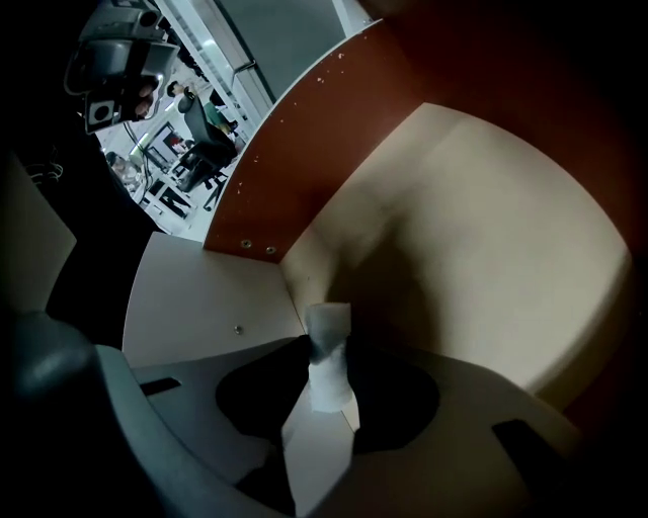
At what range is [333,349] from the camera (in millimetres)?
103

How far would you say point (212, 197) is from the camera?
102.8 cm

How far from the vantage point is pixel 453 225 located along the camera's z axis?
98 millimetres

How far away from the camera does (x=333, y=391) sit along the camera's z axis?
101 millimetres

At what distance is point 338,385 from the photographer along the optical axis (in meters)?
0.101

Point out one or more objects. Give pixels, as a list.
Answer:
- drawer floor (486, 233)

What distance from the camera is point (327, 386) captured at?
0.333ft

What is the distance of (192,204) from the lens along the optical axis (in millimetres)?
1273
